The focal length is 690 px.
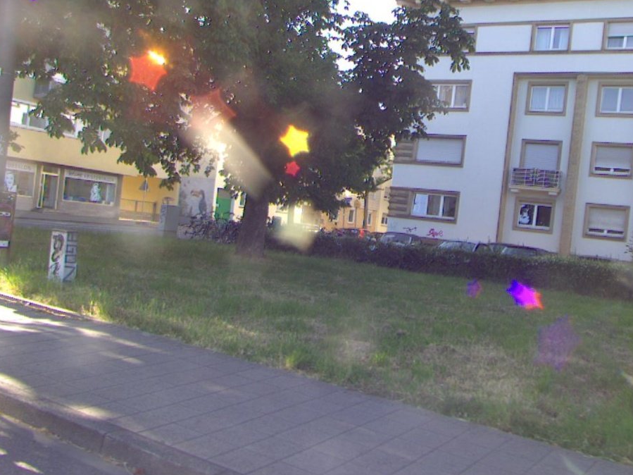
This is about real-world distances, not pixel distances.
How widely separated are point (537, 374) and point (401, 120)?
1153cm

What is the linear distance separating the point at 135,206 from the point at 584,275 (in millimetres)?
46094

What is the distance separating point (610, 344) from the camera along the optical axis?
33.3ft

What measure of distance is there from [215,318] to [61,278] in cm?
240

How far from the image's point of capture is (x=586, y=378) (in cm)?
737

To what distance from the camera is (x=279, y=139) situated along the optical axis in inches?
740

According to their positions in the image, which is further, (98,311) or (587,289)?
(587,289)

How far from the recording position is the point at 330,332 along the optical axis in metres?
8.36

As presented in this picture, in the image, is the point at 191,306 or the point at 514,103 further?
the point at 514,103

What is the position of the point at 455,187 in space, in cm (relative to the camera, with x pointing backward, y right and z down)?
(-3936, 800, -280)

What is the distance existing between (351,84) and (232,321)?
33.2 feet

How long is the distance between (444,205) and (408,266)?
17857mm

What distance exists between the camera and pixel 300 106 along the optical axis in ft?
58.9

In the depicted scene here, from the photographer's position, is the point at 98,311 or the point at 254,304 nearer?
the point at 98,311

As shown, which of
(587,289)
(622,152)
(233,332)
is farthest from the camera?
(622,152)

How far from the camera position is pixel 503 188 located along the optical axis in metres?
37.7

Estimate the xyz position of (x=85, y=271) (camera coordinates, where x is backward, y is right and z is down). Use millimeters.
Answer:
(-11141, -3555, 509)

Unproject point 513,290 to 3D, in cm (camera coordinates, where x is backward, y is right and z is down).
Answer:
(-1994, 578, 147)

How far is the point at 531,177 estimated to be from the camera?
121ft

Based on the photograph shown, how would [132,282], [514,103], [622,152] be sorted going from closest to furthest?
[132,282]
[622,152]
[514,103]

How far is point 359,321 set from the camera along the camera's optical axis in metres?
8.92

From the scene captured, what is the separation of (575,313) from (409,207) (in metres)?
27.2

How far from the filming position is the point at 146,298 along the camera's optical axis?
9.75 m
